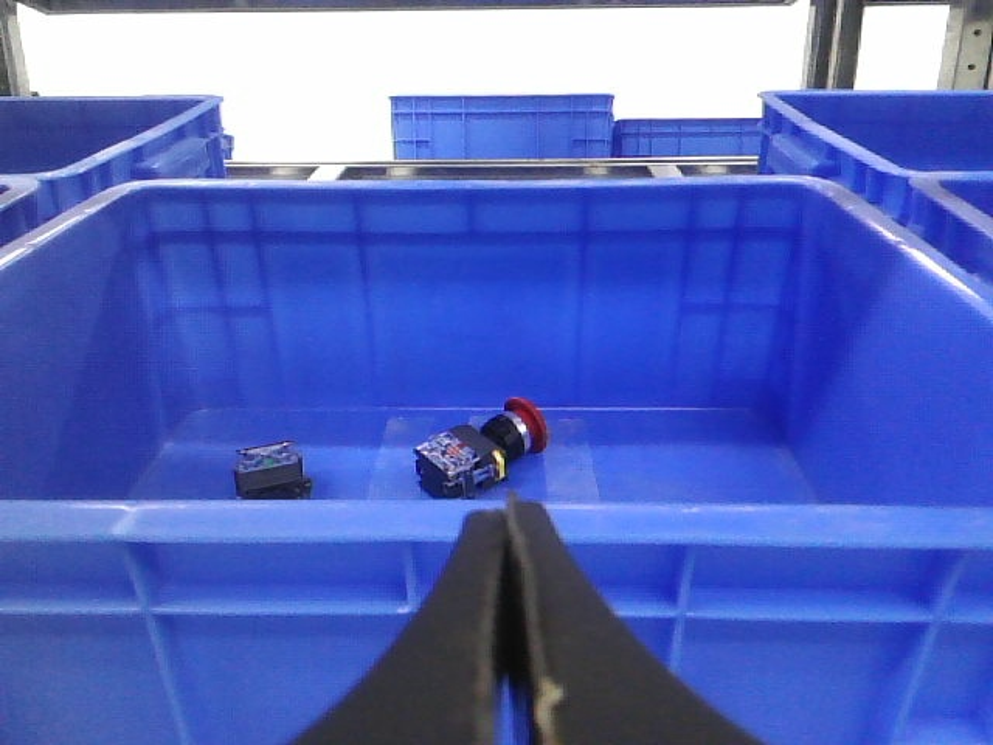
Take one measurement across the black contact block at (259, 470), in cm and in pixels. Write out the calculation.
Physical size ≈ 3.7 cm
Opposite edges: (235, 470), (303, 470)
Apparent size = 303 - 235 = 68 px
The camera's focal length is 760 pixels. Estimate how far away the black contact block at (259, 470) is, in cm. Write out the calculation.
Distance = focal length × physical size / apparent size = 760 × 3.7 / 68 = 41.4 cm
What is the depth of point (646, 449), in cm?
49.2
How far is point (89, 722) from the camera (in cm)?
22.6
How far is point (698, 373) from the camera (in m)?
0.52
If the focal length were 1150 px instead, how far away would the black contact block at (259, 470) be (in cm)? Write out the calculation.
Distance = focal length × physical size / apparent size = 1150 × 3.7 / 68 = 62.6 cm
